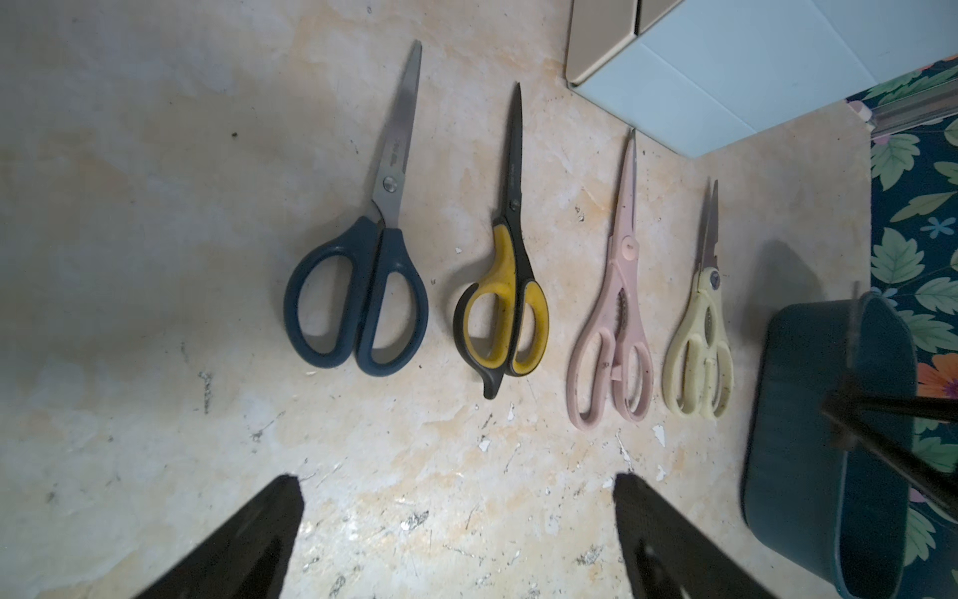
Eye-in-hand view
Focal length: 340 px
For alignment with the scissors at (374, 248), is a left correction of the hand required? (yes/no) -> yes
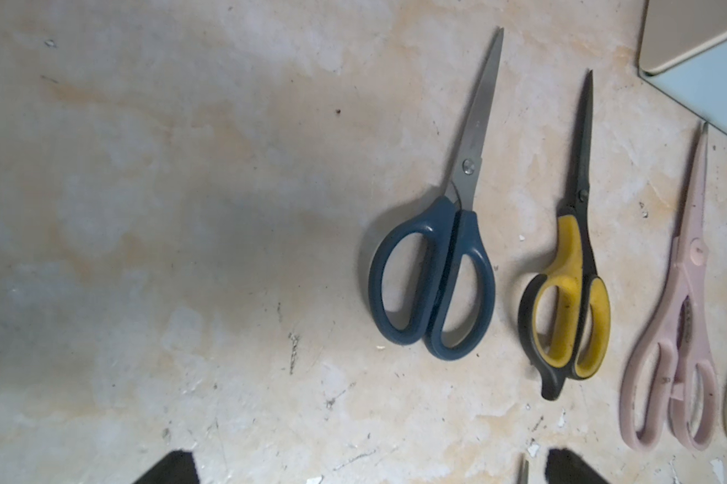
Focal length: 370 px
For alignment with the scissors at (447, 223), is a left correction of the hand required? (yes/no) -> no
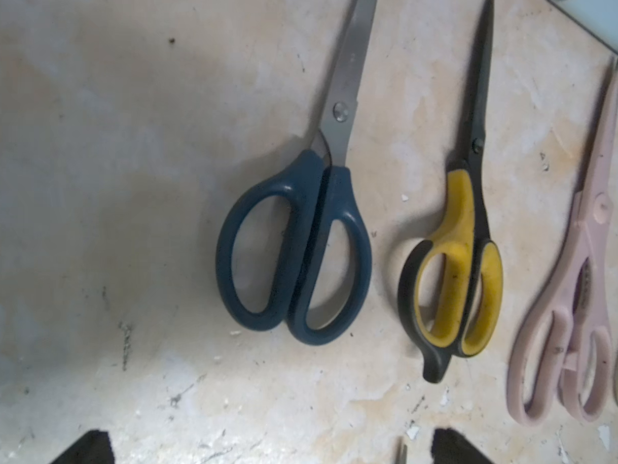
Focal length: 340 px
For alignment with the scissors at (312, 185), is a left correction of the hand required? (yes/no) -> no
